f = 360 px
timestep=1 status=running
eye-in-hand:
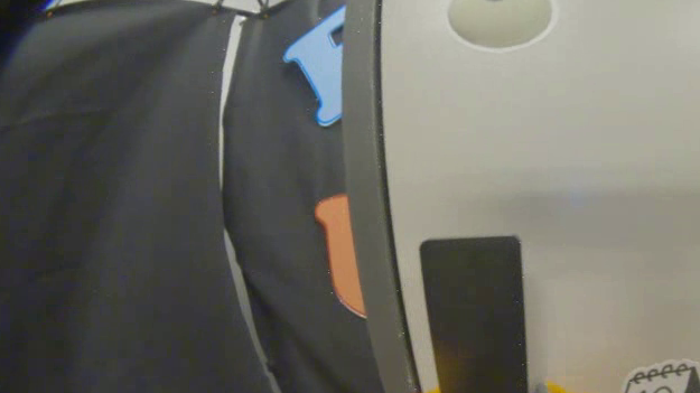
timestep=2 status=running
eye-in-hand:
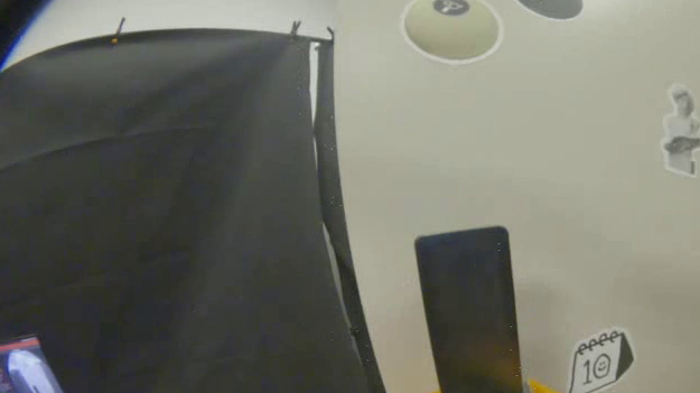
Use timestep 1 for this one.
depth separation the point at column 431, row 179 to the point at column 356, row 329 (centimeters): 64.0
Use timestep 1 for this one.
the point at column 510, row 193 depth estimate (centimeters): 13.4
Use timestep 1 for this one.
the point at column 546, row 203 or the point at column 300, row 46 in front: point at column 546, row 203
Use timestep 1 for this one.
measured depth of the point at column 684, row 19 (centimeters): 9.0
